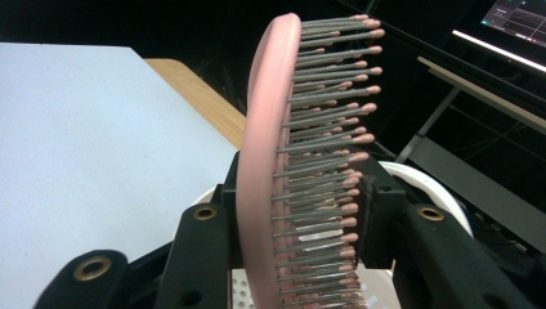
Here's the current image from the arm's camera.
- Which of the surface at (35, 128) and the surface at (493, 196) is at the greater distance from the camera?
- The more distant is the surface at (493, 196).
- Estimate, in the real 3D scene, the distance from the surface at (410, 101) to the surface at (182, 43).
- About 121.1 cm.
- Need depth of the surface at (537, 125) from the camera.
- It's about 75.2 cm away.
